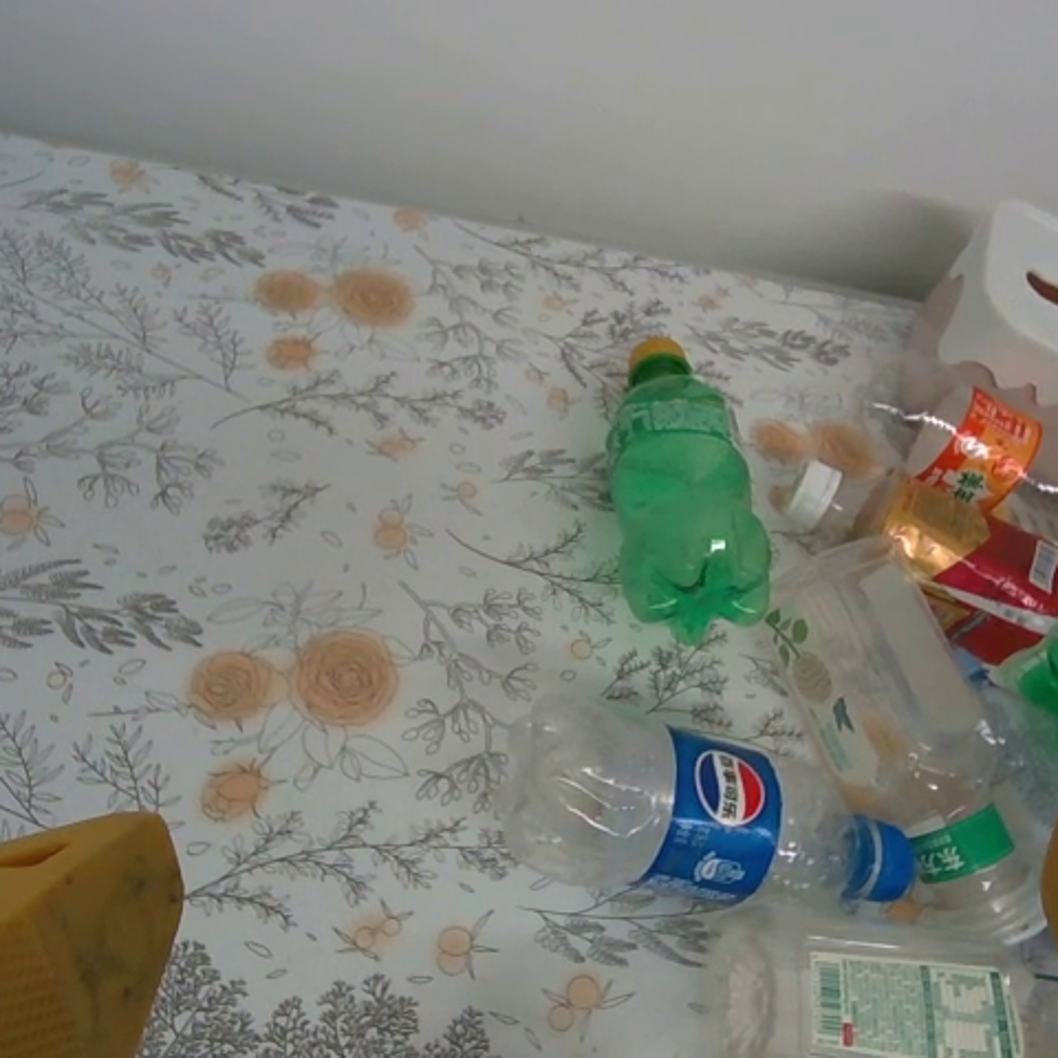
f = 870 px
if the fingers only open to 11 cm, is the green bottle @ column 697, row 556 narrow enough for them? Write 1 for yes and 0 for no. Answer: 1
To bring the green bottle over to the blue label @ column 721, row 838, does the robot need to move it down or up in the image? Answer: down
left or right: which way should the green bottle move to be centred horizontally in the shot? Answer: left
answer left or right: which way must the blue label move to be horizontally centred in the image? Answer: left
